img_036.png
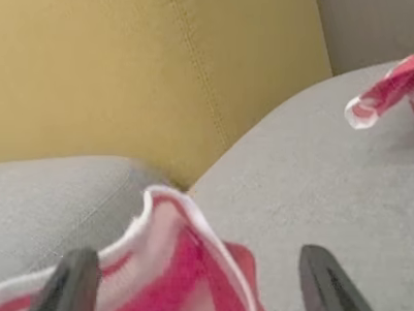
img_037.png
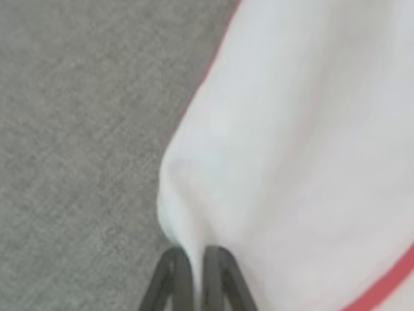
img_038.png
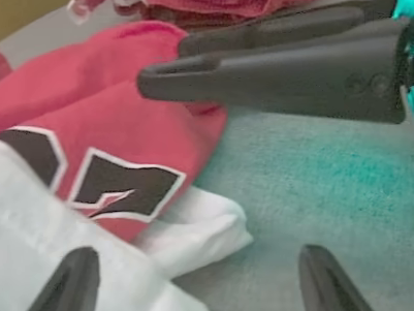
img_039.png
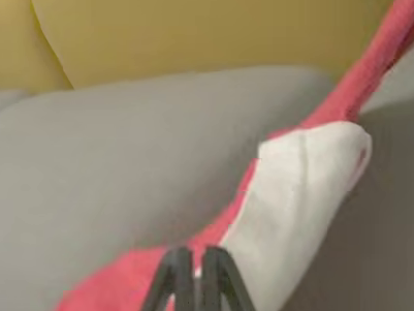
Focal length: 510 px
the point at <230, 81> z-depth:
32.3 inches
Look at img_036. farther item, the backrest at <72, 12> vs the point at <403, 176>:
the backrest at <72, 12>
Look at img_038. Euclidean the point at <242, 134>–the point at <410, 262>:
4.1 inches
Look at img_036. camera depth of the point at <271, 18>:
24.8 inches
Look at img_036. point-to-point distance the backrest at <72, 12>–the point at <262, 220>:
16.2 inches
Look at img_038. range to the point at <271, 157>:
9.4 inches
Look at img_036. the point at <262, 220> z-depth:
11.4 inches
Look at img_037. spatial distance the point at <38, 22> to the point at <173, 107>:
1.9 inches
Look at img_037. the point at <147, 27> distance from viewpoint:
5.8 inches
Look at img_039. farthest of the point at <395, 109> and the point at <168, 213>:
the point at <168, 213>
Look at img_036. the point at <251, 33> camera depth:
23.7 inches
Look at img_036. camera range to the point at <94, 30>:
23.3 inches
